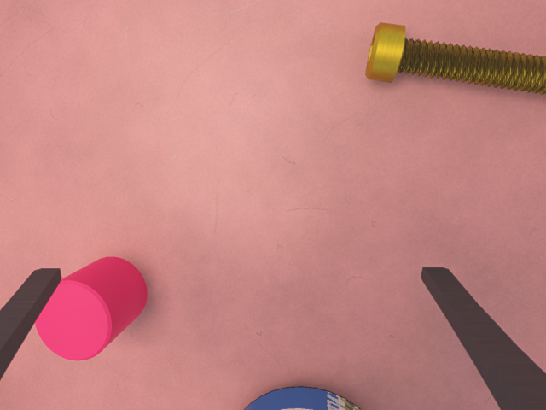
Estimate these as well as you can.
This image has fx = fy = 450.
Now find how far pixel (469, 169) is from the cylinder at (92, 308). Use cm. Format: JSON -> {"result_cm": 14.3}
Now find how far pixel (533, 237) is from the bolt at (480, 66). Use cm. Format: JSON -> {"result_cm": 6.5}
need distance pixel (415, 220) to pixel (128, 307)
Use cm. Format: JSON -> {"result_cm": 11.3}
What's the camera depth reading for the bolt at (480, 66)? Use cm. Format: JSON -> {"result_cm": 15.0}
